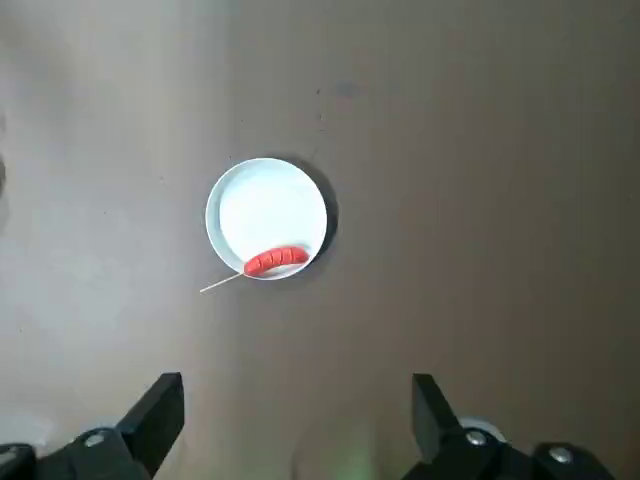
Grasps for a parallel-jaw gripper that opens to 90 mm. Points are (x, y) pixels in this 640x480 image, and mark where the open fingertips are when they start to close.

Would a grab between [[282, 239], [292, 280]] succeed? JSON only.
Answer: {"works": true}

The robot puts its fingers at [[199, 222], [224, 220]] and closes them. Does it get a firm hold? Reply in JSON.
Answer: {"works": true}

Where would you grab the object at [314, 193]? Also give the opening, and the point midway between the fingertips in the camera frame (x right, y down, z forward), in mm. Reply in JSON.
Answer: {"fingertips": [[277, 239], [296, 278]], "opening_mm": 68, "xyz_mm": [-53, 27, 606]}

